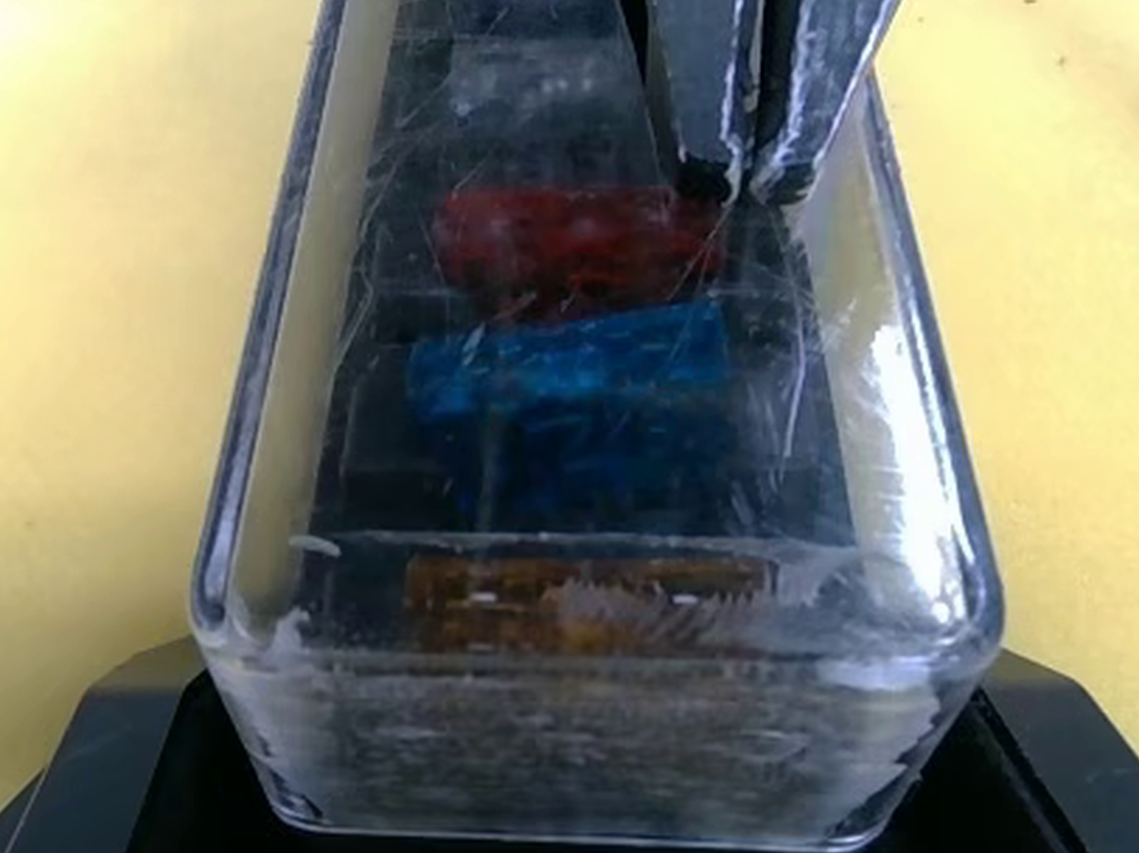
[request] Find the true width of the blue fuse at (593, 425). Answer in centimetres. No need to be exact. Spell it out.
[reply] two centimetres
